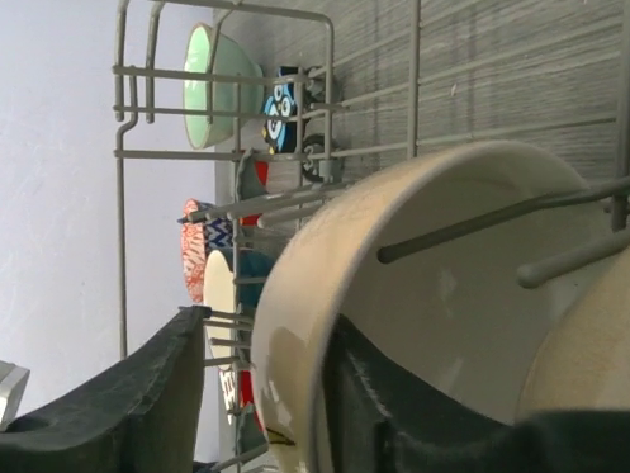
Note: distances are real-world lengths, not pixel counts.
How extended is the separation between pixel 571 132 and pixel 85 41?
0.667 meters

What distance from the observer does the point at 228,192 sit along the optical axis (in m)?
0.660

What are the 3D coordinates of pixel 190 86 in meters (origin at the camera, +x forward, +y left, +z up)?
(0.577, 0.132, 0.158)

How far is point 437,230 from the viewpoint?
6.61 inches

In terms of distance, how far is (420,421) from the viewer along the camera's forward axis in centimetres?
7.4

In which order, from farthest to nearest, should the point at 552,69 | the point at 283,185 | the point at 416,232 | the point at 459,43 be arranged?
the point at 283,185 > the point at 459,43 > the point at 552,69 > the point at 416,232

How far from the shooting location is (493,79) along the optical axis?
268 millimetres

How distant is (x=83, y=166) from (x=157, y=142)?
108mm

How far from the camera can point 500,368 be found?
0.188m

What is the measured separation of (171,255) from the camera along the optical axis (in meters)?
0.792

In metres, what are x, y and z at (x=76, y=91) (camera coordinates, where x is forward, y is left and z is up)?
(0.712, 0.318, 0.193)

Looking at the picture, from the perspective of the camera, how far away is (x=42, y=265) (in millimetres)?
714

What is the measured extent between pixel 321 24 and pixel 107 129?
16.66 inches

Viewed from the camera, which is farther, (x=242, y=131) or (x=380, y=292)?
(x=242, y=131)

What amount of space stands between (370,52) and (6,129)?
53.5 centimetres

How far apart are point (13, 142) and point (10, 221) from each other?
10.2 centimetres

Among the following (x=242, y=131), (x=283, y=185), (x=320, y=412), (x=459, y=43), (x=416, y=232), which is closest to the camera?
(x=320, y=412)

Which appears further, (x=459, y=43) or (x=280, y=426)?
(x=459, y=43)

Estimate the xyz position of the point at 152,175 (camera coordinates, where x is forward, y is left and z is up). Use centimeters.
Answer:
(76.9, 23.2, 8.7)

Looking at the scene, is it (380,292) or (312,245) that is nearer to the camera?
(312,245)

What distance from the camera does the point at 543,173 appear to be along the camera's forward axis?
15.7 centimetres

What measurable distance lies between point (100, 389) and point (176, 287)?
737mm

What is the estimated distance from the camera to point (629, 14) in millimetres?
203
